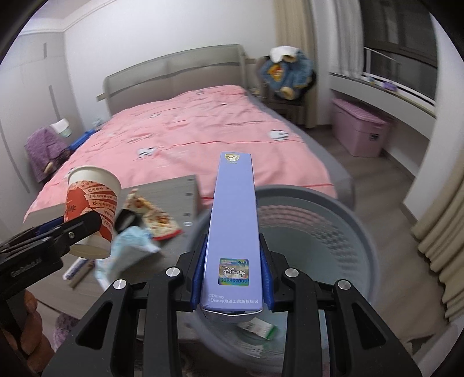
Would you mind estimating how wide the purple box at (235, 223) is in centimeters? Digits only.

3

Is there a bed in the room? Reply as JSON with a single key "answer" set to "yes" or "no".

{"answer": "yes"}

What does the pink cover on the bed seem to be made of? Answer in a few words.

Soft fabric

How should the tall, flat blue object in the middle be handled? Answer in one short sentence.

Grip it gently by its two long sides and keep it upright.

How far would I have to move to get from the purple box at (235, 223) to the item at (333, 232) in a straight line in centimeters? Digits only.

23

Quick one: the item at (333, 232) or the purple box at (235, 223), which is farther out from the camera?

item at (333, 232)

